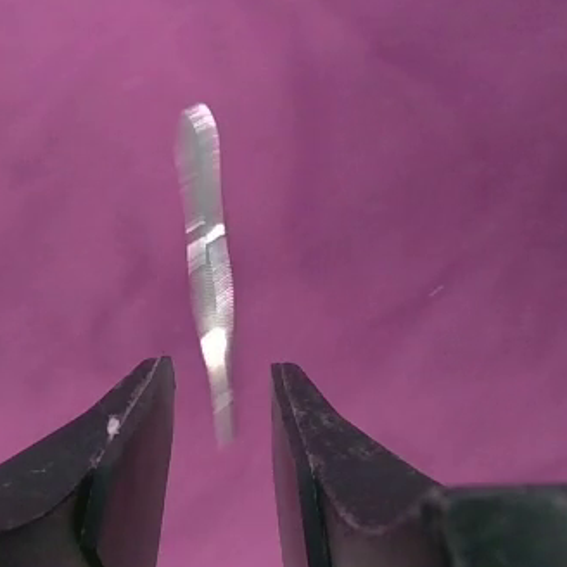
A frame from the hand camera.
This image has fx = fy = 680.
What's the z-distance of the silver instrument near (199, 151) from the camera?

18.2 cm

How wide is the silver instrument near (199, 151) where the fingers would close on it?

1.2 cm

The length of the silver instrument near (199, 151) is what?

10.1 cm

